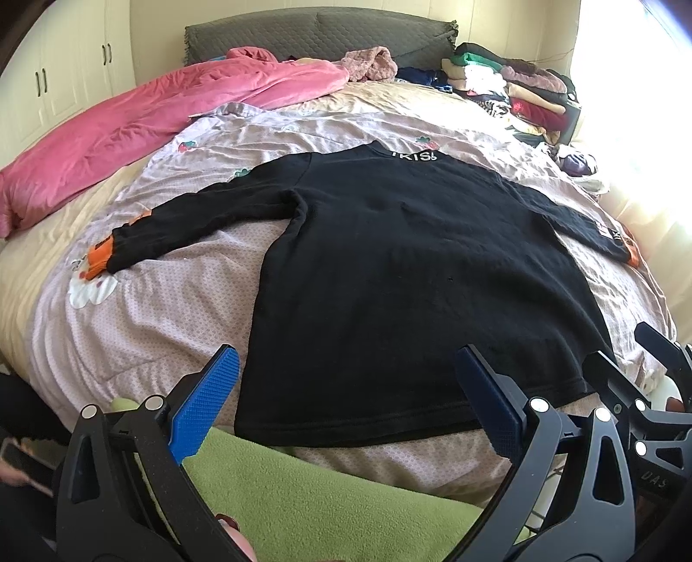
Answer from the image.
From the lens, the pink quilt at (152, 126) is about fifty-six centimetres away.
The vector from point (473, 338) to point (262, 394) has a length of nineteen centimetres.
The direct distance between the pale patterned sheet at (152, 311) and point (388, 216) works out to twenty-nine centimetres.
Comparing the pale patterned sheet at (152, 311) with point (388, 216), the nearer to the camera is the pale patterned sheet at (152, 311).
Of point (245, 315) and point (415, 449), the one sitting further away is point (245, 315).
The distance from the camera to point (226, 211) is thirty centimetres.
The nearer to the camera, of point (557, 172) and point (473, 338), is point (473, 338).
